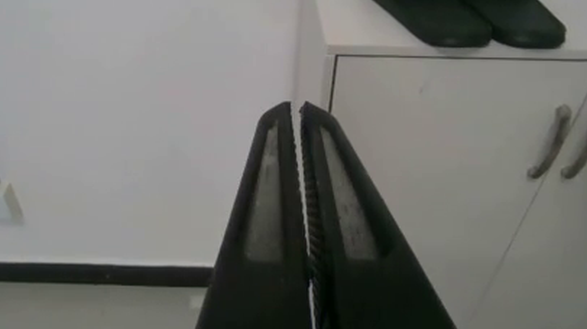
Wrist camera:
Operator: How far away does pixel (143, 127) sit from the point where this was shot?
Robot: ~63.8cm
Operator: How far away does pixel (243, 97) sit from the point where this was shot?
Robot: ~61.8cm
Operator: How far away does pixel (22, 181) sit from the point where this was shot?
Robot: ~68.9cm
